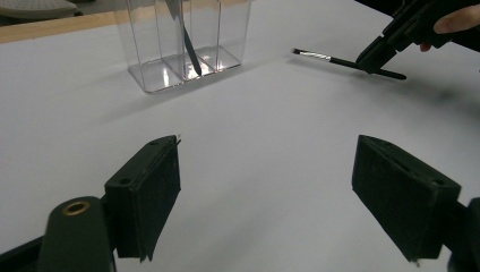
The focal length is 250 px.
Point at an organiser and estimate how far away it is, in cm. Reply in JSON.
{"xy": [183, 35], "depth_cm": 23.2}
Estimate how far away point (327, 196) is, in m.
0.197
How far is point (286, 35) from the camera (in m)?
0.387
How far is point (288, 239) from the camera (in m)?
0.169
